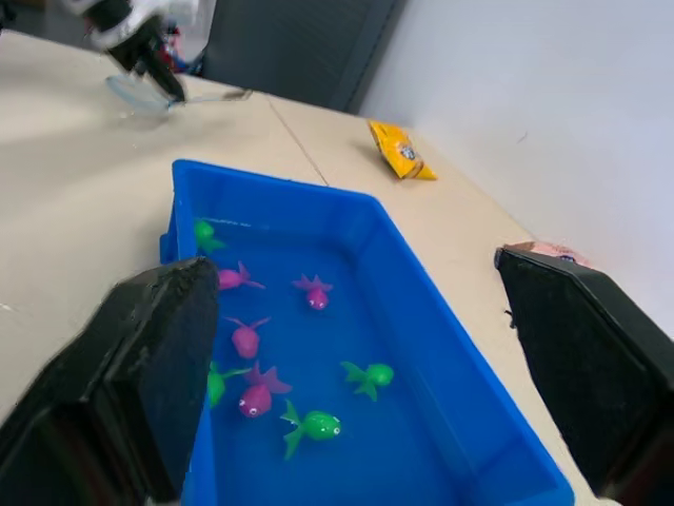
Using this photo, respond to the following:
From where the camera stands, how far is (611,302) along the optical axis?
0.218 ft

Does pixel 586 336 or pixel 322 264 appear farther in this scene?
pixel 322 264

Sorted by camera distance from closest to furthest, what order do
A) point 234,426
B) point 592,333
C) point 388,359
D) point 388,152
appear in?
point 592,333 → point 234,426 → point 388,359 → point 388,152

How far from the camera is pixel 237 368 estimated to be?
0.869 feet

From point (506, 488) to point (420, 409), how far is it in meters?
0.08

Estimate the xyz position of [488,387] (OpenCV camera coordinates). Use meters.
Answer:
(0.097, 0.088, 0.263)

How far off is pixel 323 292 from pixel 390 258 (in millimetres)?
65

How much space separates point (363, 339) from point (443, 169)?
0.61 meters

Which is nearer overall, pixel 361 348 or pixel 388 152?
pixel 361 348

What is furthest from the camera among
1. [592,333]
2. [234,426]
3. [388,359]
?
[388,359]

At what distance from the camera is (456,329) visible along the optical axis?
0.29 m

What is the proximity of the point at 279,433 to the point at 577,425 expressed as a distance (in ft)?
0.67

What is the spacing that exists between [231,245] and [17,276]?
0.504 feet

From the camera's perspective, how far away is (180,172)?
304mm

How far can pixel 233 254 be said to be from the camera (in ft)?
1.17

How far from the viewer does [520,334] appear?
0.293 feet

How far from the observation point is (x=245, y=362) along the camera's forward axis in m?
0.27

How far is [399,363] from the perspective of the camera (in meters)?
0.33

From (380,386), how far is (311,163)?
0.40m

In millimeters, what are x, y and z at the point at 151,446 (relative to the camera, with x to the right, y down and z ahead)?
(-28, 29, 61)

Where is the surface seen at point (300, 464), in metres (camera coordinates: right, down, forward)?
(-0.021, 0.123, 0.235)

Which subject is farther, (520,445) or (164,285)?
(520,445)

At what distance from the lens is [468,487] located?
25.8cm
